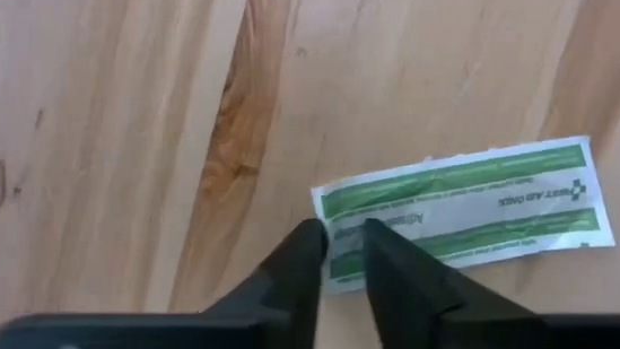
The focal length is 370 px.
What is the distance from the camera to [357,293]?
89 mm

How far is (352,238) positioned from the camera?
85 millimetres

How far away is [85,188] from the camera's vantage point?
0.271 ft

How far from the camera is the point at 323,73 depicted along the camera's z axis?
0.074 m

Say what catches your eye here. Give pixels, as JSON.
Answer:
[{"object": "strip", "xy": [465, 204]}]

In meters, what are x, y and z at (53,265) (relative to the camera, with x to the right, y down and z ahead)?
(-0.058, 0.021, 0.081)

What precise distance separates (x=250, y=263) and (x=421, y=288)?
0.039m

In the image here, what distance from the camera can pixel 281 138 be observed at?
7.6cm

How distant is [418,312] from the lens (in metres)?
0.066

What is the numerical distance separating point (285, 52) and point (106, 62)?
36mm

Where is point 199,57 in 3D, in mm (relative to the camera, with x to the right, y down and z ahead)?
(-22, -23, 72)

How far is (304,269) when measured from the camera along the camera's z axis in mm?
72

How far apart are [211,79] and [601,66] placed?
8.0cm

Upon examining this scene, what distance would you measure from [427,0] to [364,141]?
0.030m

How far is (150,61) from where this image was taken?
0.072 metres
